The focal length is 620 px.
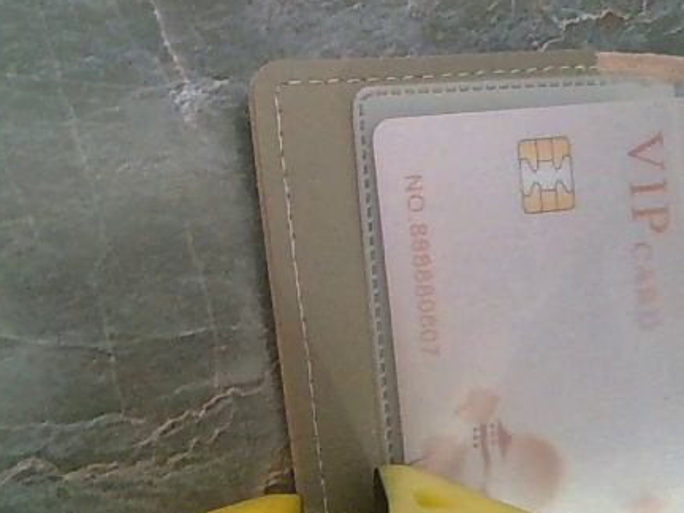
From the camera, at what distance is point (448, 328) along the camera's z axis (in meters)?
0.10

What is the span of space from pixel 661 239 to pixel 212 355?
0.247 ft

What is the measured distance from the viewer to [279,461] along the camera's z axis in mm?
93

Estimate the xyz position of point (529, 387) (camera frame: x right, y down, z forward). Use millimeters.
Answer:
(30, 21, 98)

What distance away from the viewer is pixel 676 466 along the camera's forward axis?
0.11 meters

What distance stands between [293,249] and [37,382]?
40mm

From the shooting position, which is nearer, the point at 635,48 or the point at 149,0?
the point at 149,0

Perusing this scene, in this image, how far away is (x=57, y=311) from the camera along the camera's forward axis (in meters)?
0.09

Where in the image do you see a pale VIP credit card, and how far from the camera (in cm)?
(540, 320), 9.9 cm

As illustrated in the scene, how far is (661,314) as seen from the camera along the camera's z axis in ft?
0.34

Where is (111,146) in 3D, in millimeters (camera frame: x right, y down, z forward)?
(-33, -16, 88)

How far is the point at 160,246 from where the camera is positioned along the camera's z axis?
0.09 meters

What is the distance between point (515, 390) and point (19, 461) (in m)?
0.07

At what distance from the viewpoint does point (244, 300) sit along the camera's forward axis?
0.09m

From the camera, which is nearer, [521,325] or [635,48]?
[521,325]

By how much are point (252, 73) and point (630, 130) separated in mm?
62

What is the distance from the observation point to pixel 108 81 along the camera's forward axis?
0.291 ft
